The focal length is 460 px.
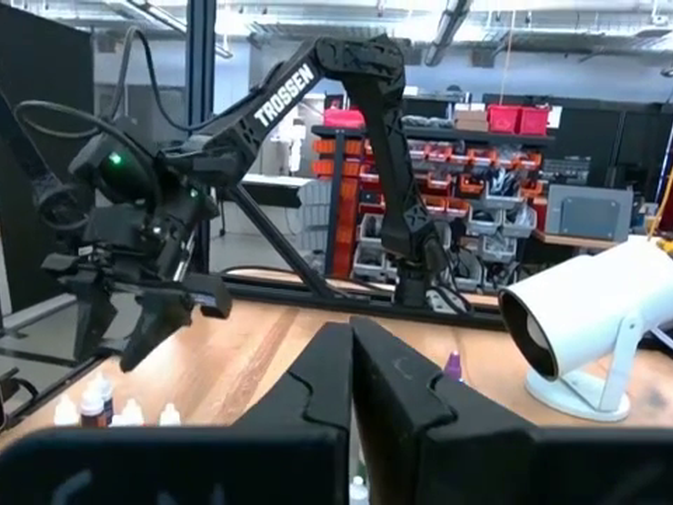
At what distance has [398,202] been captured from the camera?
2.184ft

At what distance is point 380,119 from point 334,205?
1971 millimetres

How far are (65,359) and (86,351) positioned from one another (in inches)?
80.09

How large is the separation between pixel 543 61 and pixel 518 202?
305.6cm

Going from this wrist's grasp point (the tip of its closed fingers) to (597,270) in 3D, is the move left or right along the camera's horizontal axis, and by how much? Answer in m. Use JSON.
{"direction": "right", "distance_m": 0.262}

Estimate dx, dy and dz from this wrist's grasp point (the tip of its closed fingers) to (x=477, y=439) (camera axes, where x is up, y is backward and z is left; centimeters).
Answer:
(0.0, 6.3, -1.1)

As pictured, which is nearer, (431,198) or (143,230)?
(143,230)

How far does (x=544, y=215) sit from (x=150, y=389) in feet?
6.92

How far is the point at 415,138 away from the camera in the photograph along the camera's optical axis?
2225 mm

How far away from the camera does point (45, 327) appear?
7.818 feet

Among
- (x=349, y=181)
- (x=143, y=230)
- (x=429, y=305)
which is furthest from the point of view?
(x=349, y=181)

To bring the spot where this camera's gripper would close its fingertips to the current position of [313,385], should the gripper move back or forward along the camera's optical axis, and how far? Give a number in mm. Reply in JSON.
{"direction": "back", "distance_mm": 40}

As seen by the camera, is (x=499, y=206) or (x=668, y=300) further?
(x=499, y=206)

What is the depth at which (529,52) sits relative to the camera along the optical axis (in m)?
4.50

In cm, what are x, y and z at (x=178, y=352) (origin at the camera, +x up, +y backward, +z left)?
(-12.2, -53.7, 19.2)

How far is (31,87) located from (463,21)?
3741mm

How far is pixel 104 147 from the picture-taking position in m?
0.40

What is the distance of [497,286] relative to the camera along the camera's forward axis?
86.15 inches

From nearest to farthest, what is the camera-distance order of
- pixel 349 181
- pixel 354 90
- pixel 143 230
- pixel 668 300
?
pixel 143 230
pixel 668 300
pixel 354 90
pixel 349 181

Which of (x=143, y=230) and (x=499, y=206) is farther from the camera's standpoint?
(x=499, y=206)

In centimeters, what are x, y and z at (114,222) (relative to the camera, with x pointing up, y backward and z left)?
(2.7, -38.8, 19.7)

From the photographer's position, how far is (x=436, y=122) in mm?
2201

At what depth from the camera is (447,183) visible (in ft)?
7.31

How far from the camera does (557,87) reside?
4463mm

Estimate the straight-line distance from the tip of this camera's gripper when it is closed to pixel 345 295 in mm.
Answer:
626

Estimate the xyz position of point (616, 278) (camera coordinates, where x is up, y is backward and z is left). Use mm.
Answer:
(-26, -468, -277)

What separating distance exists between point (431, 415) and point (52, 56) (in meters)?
3.03
